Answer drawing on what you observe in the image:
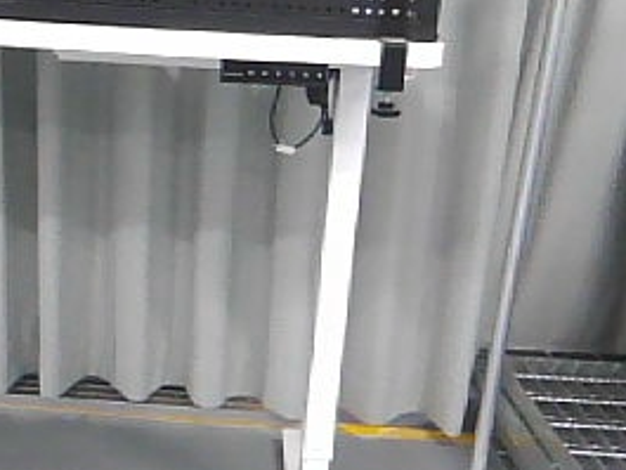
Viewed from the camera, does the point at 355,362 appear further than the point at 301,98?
Yes

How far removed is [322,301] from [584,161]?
2.661 ft

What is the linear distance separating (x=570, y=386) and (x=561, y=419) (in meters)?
0.14

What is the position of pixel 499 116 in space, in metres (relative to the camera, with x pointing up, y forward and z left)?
(0.209, 2.184, -0.330)

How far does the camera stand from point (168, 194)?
2201 millimetres

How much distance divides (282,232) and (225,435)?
411mm

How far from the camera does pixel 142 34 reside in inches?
55.19

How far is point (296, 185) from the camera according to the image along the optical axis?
7.165ft

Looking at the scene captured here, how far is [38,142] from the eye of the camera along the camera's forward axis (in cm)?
211.2

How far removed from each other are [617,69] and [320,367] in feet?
2.95

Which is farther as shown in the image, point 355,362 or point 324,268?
point 355,362

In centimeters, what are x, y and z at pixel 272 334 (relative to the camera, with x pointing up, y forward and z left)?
(-19.3, 226.6, 7.7)

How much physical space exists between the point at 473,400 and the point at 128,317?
698 mm

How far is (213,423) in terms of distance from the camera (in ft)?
7.49

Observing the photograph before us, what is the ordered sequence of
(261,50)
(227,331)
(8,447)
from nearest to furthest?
(261,50)
(8,447)
(227,331)

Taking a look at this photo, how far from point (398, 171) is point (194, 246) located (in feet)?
1.32

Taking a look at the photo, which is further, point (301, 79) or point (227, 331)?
point (227, 331)

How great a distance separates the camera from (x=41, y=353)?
88.08 inches

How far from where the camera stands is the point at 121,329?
2.24 metres

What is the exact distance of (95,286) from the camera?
7.379ft

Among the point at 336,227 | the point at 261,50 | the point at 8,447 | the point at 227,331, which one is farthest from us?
the point at 227,331

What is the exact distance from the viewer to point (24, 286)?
222.2 cm

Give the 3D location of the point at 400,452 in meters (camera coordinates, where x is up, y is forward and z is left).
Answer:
(-0.419, 2.266, -0.168)
